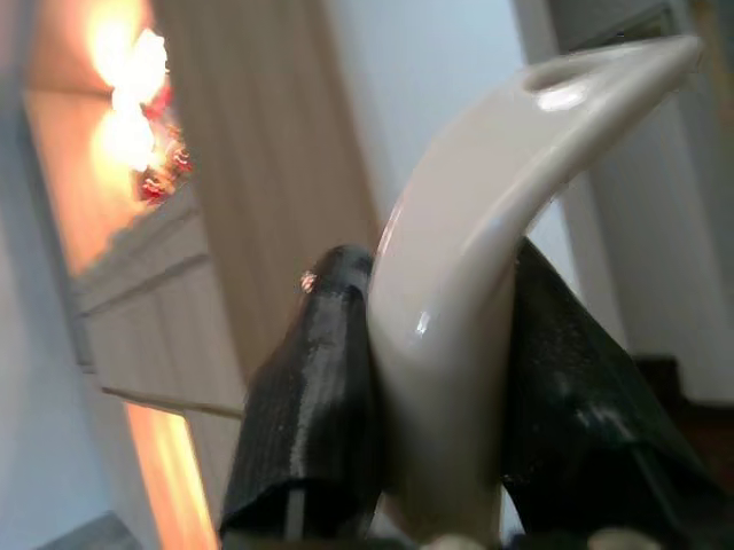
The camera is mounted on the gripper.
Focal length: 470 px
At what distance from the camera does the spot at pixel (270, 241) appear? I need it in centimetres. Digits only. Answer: 88.0
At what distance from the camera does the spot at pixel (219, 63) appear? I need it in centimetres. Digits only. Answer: 84.8
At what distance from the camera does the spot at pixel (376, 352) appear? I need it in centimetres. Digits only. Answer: 6.3
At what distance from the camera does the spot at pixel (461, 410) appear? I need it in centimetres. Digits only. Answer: 6.0
